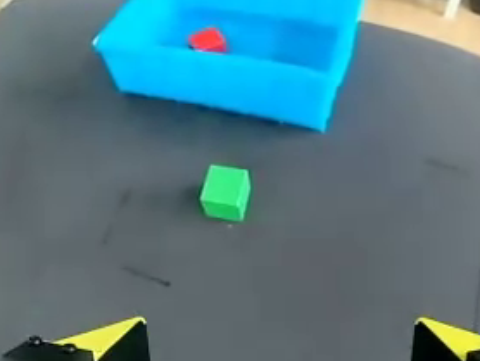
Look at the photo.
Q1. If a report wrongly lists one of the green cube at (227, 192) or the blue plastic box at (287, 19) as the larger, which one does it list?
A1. the green cube

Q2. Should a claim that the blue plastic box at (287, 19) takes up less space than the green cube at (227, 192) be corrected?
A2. yes

